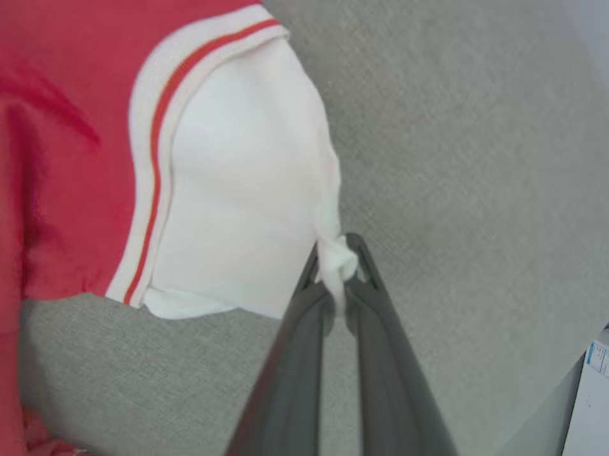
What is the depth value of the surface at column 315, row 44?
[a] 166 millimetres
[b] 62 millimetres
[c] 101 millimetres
a
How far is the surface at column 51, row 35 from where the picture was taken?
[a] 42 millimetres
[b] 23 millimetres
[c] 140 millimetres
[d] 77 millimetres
c
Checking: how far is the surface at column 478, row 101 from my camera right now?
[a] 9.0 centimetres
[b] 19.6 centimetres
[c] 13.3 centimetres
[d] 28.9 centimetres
b
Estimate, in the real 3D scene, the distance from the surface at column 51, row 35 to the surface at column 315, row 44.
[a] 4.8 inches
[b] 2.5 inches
a
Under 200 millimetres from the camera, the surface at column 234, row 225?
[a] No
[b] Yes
b
